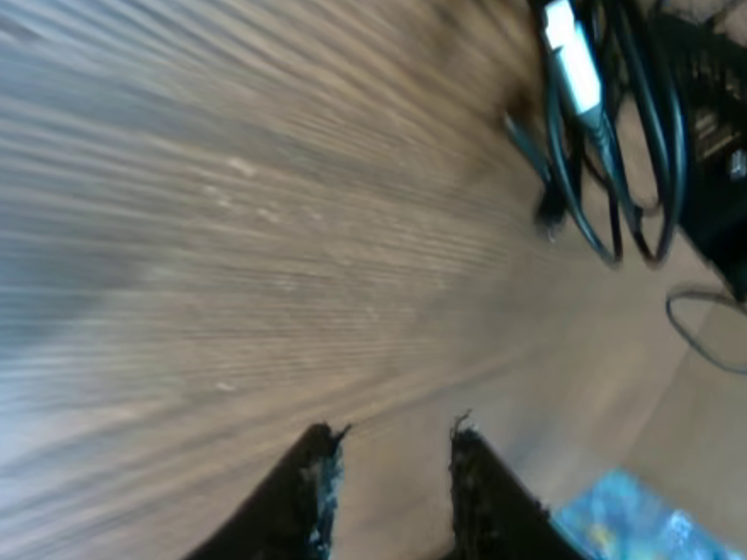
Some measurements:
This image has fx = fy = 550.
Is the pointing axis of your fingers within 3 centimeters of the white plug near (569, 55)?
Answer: No
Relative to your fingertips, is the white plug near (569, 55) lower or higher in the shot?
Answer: Higher
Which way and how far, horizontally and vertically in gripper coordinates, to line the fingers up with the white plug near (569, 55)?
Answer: 6.1 centimeters to the right, then 5.1 centimeters up
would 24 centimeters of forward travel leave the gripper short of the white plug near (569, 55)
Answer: No
